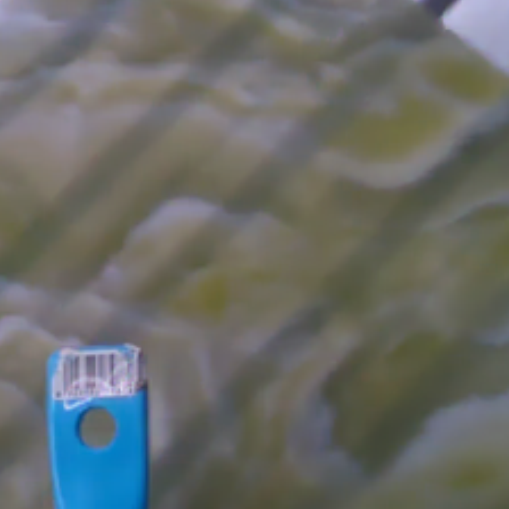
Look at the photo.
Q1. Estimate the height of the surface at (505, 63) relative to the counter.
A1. 0 millimeters

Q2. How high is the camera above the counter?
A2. 304 millimeters

